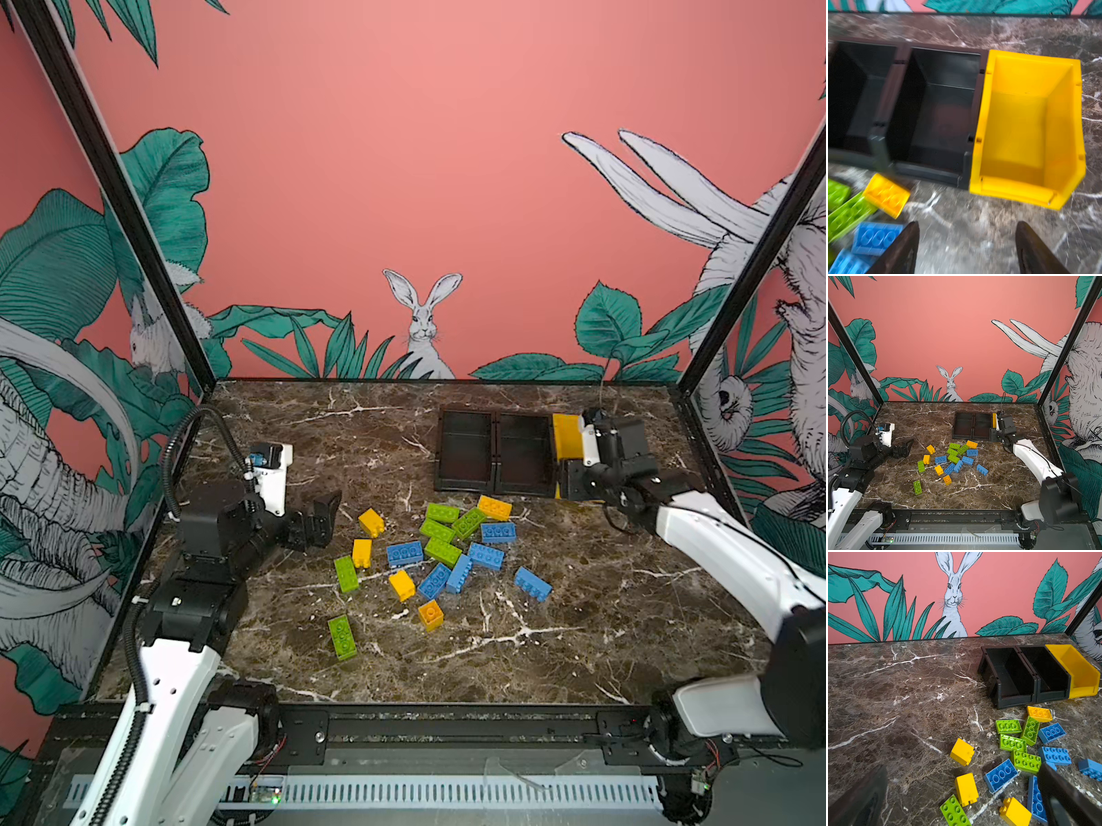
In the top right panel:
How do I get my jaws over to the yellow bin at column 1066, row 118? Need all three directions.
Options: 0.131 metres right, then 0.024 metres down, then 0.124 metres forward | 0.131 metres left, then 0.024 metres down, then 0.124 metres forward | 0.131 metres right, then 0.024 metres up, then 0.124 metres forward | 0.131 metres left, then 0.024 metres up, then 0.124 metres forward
0.131 metres right, then 0.024 metres up, then 0.124 metres forward
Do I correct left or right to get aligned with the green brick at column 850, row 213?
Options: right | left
left
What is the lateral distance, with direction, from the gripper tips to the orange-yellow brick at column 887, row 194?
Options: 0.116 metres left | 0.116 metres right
0.116 metres left
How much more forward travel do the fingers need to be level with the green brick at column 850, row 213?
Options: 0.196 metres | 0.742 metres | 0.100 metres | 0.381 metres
0.100 metres
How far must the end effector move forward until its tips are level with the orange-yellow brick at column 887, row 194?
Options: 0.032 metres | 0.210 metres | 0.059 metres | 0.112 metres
0.112 metres
